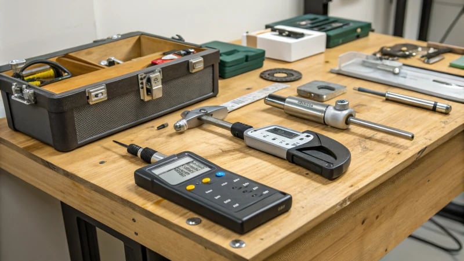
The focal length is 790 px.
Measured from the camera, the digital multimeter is 90 cm away.
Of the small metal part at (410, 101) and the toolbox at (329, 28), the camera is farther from the toolbox.
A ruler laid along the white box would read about 15 cm.
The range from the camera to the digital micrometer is 100 cm.
